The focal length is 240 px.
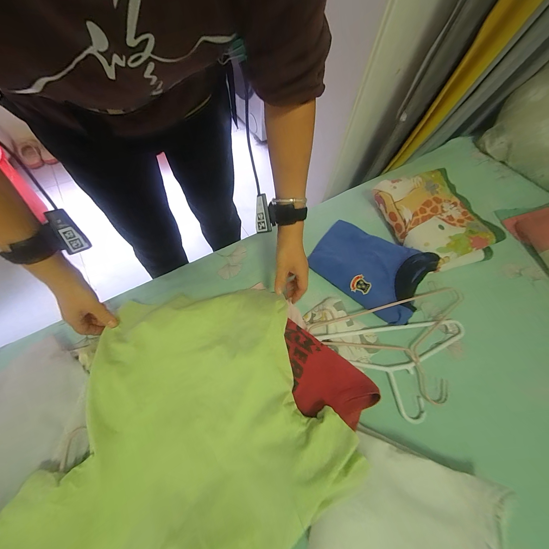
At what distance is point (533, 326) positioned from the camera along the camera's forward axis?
0.599 meters

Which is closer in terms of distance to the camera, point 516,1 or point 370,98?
point 516,1

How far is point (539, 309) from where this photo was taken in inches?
23.65

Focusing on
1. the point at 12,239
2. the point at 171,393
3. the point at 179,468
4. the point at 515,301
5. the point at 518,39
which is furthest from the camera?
the point at 515,301

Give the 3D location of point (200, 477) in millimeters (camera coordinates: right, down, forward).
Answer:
(-117, 318, 375)

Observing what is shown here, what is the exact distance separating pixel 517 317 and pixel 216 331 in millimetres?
756

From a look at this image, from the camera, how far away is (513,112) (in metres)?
0.717

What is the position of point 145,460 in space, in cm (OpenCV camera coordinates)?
(-20.4, 29.3, 37.6)

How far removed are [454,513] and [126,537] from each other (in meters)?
0.464

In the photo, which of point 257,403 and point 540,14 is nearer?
point 257,403

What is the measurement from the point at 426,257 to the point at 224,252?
48.0cm

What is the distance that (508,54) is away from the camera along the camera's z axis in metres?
0.525

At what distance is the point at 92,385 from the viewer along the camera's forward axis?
38.6 centimetres

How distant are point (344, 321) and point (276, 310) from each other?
0.540 feet

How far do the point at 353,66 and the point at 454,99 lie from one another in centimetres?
25.9

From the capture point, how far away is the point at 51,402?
1.194 feet

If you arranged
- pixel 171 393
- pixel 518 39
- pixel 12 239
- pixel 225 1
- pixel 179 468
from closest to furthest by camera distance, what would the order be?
pixel 225 1 < pixel 12 239 < pixel 179 468 < pixel 171 393 < pixel 518 39

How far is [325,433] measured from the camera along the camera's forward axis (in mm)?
360

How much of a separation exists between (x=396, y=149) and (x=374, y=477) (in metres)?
0.811

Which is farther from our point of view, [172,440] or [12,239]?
[172,440]

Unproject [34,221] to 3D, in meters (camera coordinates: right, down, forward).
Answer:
(-0.357, -0.079, 0.356)

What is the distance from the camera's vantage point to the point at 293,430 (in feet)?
1.233

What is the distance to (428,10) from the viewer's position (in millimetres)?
515
